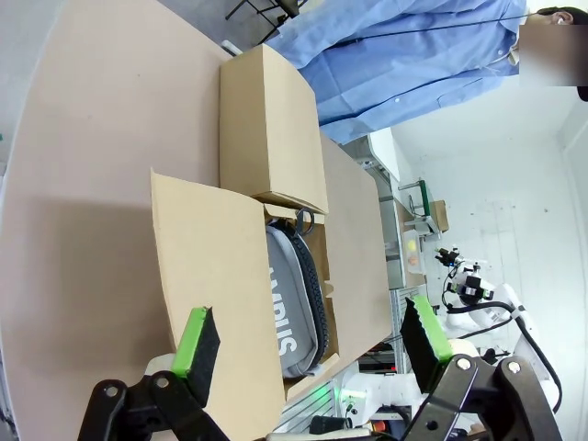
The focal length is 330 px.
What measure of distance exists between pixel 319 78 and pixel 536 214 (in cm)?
287.3

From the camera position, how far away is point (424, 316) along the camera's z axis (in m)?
0.116

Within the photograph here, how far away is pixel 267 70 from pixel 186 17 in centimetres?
156.8

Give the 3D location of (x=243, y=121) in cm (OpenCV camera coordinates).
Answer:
(-6.9, -14.4, 44.4)

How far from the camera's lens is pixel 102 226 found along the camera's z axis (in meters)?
0.290

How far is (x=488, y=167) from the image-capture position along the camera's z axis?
2950mm

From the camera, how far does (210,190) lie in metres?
0.286

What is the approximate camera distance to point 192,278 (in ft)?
0.765

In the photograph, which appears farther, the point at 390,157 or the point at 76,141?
the point at 390,157

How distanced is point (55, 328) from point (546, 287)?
133.89 inches

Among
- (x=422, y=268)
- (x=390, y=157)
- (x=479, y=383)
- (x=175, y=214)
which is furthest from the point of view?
(x=422, y=268)

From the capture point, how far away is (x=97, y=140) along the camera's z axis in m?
0.294

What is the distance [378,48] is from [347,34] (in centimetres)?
9.3

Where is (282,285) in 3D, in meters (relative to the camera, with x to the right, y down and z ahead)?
(-0.014, 0.075, 0.414)

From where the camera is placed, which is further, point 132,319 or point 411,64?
point 411,64

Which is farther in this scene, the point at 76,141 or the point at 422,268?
the point at 422,268

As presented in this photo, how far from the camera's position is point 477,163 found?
3.025m

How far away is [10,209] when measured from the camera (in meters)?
0.206

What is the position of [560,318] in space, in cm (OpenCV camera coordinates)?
(245.6, 85.5, 227.3)

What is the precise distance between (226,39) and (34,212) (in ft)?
6.633

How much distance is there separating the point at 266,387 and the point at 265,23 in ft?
8.776

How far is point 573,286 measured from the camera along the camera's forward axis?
2.252 meters

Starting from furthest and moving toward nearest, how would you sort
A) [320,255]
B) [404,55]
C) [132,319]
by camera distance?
[404,55] > [320,255] > [132,319]
